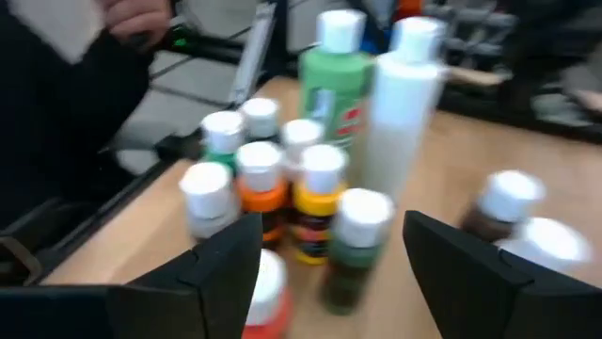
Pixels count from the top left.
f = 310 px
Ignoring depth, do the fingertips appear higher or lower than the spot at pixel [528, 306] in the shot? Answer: The fingertips are higher in the shot.
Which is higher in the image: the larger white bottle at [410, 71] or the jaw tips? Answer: The larger white bottle at [410, 71] is higher in the image.
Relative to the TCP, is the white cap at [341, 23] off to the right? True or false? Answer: True
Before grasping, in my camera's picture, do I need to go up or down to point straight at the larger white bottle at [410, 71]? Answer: The gripper should go up.
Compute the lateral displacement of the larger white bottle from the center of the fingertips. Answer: 2.5 in to the right to line up with the larger white bottle.
